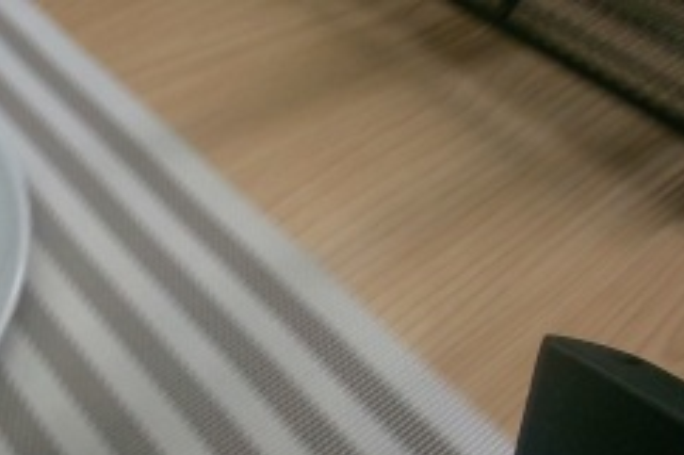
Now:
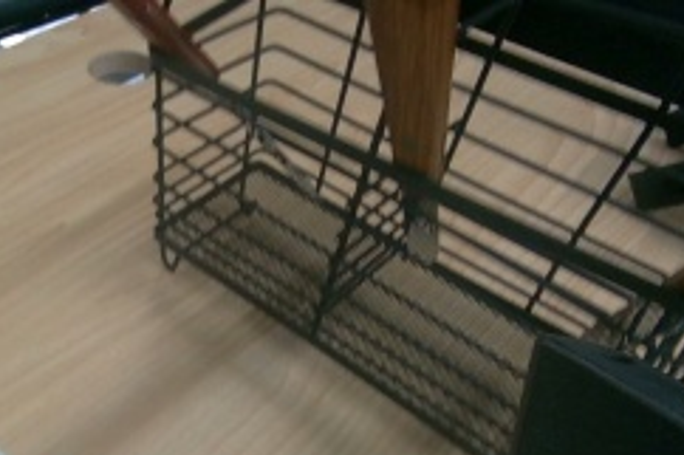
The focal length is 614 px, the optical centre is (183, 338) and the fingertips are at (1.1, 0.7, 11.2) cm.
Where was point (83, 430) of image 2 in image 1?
[240, 106]
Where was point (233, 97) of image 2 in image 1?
out of view
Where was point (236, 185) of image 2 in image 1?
out of view
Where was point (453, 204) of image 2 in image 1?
out of view
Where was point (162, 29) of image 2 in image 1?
out of view
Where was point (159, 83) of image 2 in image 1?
out of view
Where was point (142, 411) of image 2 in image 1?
[300, 98]
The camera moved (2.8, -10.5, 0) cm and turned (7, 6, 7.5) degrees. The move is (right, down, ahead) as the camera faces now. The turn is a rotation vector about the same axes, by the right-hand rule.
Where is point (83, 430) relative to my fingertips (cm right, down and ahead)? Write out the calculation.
Match in image 1: (240, 106)
Lens distortion: small
Corrected for the turn = (240, 106) rotated by (-7, -6, -7.5) degrees = (150, 187)
Parallax in y = 187 - 430 = -243 px
Pixels from centre = 187 - 338 = -151 px
Depth = (focal length × move down - pixels from centre × move ahead) / parallax = (614 × (-10.5) - (-151) × 0) / (-243) = (-6447 - 0) / (-243) = -6447 / (-243) = 26.5 cm
Right of the camera = (x - centre x) × depth / focal length = (83 - 183) × 26.5 / 614 = -4.3 cm
Down from the camera = (y - centre y) × depth / focal length = (430 - 338) × 26.5 / 614 = 4.0 cm
From the fingertips = (right, down, depth) - fingertips = (-4.3, 4.0, 26.5) - (1.1, 0.7, 11.2) = (-5.4, 3.3, 15.3) cm
Between the fingers? no
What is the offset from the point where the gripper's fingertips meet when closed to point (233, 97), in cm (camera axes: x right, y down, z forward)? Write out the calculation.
Match in image 1: out of view, so can't triangulate
Estimated depth ≈ 20.5 cm
Right of the camera = (x - centre x) × depth / focal length = (233 - 183) × 20.5 / 614 = 1.7 cm
Down from the camera = (y - centre y) × depth / focal length = (97 - 338) × 20.5 / 614 = -8.0 cm
From the fingertips = (right, down, depth) - fingertips = (1.7, -8.0, 20.5) - (1.1, 0.7, 11.2) = (0.6, -8.7, 9.3) cm
Between the fingers? no
